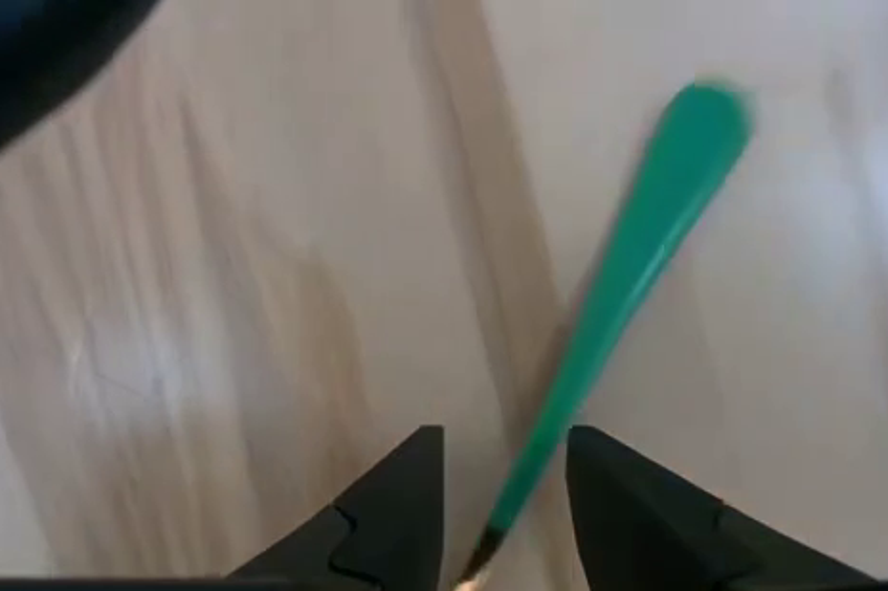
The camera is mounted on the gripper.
Question: Tell me whether the jaws would still fall short of the green handle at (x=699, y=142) once pushed 1.7 centimetres along their axis. Answer yes or no.
Answer: yes

Question: Left of the end effector or right of it, where's the green handle?
Answer: right

Question: Report the green handle's offset above or below the gripper's aim line in the gripper's frame. Report lengths in centimetres. A rough figure will do. Spell it out.
Answer: five centimetres up

